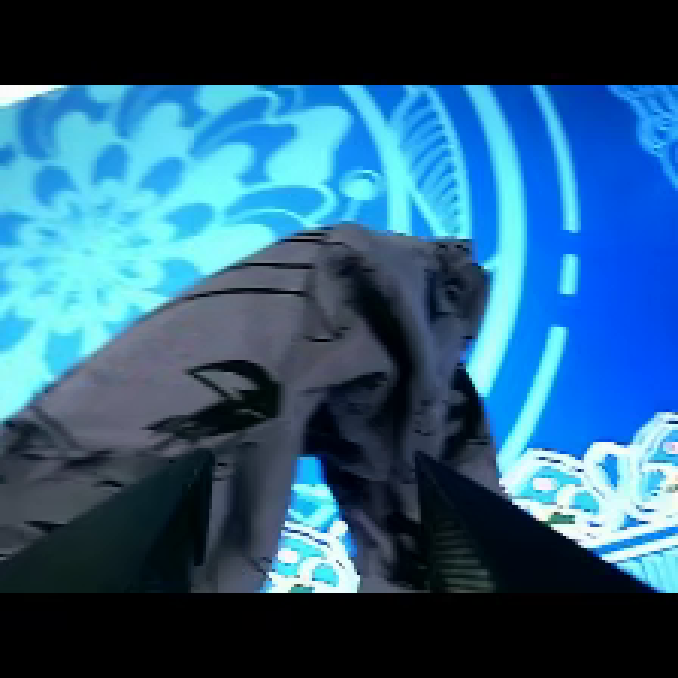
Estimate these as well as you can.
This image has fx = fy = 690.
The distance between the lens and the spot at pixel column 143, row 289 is 27 inches.
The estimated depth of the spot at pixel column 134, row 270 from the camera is 27 inches.
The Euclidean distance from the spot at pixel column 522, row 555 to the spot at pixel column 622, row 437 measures 20 inches.
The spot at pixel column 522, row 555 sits 5 inches from the camera.
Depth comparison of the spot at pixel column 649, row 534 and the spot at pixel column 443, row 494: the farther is the spot at pixel column 649, row 534.
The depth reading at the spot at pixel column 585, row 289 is 24 inches.
